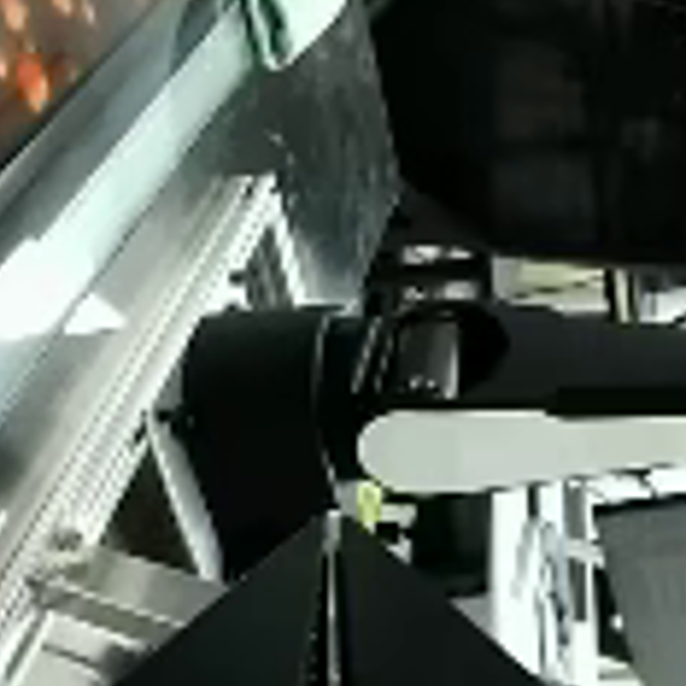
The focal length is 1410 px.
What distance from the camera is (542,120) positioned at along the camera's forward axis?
1637 mm

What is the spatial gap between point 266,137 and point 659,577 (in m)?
0.899

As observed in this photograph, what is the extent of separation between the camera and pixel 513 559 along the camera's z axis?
1624 millimetres

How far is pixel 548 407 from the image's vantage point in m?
0.657

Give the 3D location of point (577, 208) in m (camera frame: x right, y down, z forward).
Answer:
(0.274, -0.158, 1.652)

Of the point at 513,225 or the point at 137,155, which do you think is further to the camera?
the point at 513,225

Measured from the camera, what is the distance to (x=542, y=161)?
1652 mm

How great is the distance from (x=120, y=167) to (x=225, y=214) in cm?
11.9

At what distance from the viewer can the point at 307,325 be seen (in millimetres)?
688

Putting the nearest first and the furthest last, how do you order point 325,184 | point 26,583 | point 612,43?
point 26,583 < point 325,184 < point 612,43

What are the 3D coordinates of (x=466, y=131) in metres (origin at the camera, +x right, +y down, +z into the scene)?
(0.146, -0.251, 1.677)

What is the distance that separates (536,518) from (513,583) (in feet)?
0.582

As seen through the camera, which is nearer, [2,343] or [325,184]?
[2,343]

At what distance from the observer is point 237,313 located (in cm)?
72.7

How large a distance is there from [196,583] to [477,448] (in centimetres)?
16.4

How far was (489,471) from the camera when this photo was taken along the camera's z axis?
0.680 metres

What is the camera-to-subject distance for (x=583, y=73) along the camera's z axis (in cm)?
160.2

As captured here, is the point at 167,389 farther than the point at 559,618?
No

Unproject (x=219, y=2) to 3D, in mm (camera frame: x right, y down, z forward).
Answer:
(-73, -203, 840)

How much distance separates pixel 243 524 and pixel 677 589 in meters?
1.033

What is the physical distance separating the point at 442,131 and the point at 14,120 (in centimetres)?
110.3

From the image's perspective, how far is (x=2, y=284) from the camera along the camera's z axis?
1.968 ft

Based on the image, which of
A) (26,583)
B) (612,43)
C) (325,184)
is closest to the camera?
(26,583)
